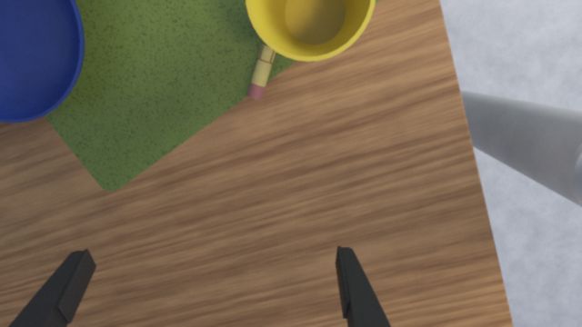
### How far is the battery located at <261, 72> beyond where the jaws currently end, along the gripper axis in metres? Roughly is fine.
about 0.26 m

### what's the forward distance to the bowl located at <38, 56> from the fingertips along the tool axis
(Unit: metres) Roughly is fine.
about 0.30 m

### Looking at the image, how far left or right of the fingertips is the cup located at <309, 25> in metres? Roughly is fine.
right: 0.05 m

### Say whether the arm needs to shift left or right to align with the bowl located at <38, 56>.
left

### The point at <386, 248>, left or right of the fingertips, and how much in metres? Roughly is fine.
right: 0.13 m

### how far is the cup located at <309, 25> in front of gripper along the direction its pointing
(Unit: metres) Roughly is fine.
about 0.28 m

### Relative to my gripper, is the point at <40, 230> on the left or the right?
left

